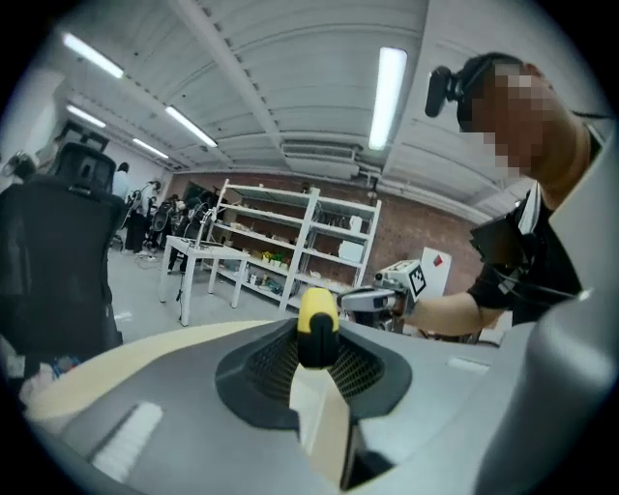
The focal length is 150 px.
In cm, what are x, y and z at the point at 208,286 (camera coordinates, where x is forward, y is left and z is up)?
(208.4, 166.6, -67.1)

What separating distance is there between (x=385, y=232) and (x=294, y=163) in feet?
7.14

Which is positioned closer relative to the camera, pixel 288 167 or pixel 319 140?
pixel 319 140

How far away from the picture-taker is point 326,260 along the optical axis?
272.7 cm

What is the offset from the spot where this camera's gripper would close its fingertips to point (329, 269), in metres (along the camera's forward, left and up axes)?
(2.586, -0.362, -0.382)

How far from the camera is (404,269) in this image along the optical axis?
0.871 feet

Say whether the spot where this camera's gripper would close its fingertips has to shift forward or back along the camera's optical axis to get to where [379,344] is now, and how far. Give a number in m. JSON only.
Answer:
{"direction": "back", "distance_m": 0.048}

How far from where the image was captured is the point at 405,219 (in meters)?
2.46

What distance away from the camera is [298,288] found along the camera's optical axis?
8.984 feet

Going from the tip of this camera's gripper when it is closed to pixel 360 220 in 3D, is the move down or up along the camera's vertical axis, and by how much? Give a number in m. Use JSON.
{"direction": "up", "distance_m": 0.439}

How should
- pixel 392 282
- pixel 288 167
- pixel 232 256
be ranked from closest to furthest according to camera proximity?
pixel 392 282, pixel 232 256, pixel 288 167

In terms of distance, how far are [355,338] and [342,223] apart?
233.1 centimetres

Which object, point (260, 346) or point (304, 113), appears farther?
point (304, 113)

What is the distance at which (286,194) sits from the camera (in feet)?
7.88

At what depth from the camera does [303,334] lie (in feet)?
0.22

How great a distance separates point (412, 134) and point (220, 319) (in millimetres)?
3374

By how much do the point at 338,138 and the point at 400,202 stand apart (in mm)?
1657

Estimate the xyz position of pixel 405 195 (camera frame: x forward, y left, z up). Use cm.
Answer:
(231.2, -175.7, 92.2)

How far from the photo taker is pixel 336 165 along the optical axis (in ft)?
7.60

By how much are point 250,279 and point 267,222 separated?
125.7 cm

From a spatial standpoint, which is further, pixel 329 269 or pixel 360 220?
pixel 329 269

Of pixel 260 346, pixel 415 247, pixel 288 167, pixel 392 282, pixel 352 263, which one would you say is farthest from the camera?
pixel 288 167

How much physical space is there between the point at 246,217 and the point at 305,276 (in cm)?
208.3

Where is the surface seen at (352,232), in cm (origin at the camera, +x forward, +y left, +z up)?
(207.0, -62.5, 19.8)

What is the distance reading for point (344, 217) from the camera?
8.815 feet

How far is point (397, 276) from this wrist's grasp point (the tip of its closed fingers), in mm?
230

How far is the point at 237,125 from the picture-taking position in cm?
210.4
